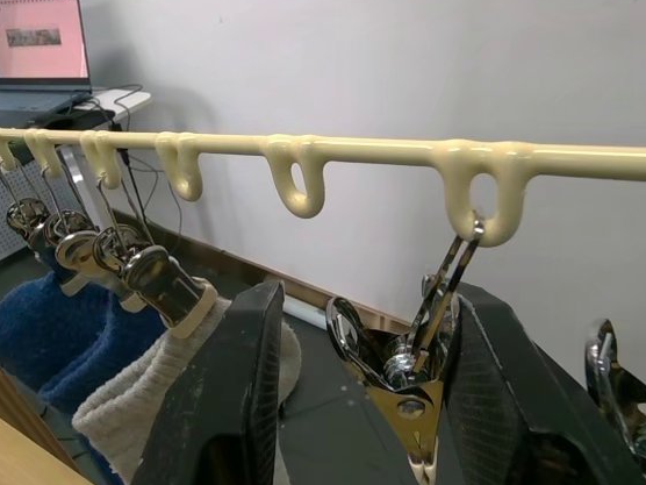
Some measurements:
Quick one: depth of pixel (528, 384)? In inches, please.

about 2.6 inches

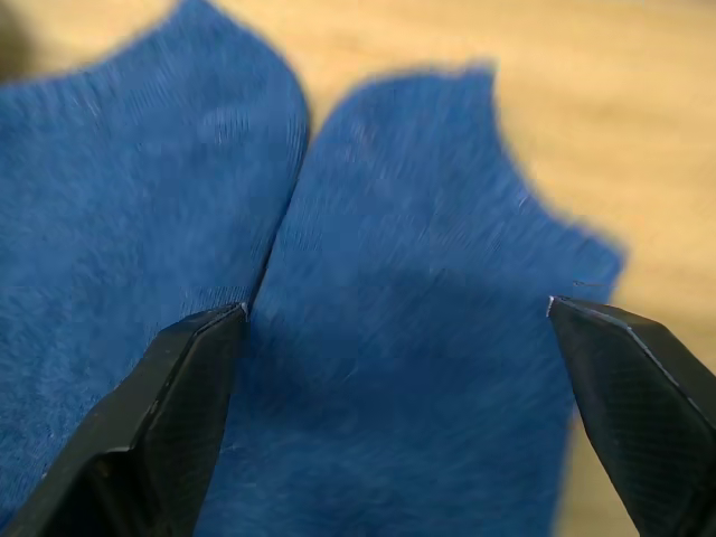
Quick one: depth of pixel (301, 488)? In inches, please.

about 3.6 inches

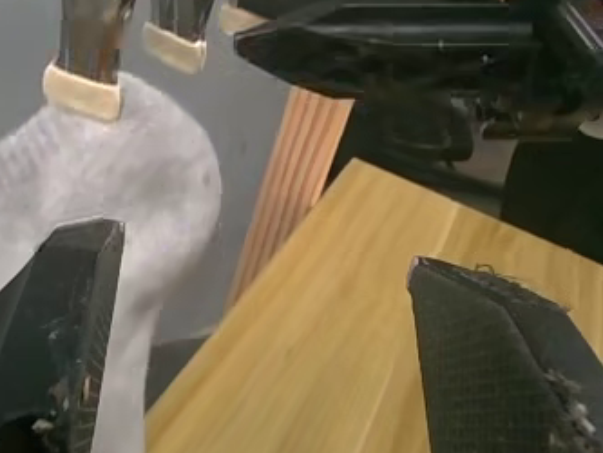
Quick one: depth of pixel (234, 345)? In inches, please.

about 15.5 inches

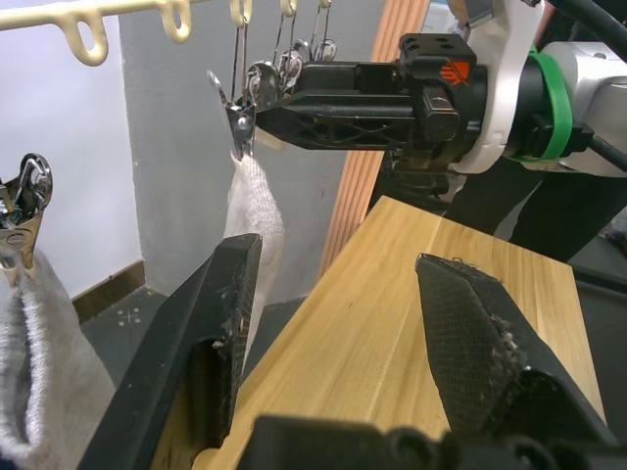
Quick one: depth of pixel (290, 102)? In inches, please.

about 6.1 inches

